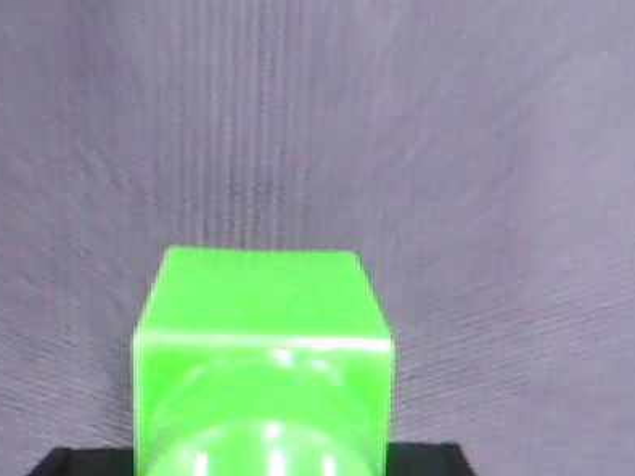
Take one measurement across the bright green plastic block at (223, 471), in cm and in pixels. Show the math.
Actual span: about 2.8 cm
Edges: (137, 470), (383, 473)
Span in pixels = sqrt((383 - 137)^2 + (473 - 470)^2) = 246 px
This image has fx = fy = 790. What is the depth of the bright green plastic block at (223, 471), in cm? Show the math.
Distance from the camera = focal length * actual span / span in pixels = 790 * 2.8 / 246 = 9.0 cm
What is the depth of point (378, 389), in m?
0.097
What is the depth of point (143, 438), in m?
0.092
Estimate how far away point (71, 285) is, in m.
0.162
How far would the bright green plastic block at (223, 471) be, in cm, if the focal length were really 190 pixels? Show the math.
Distance from the camera = focal length * actual span / span in pixels = 190 * 2.8 / 246 = 2.2 cm
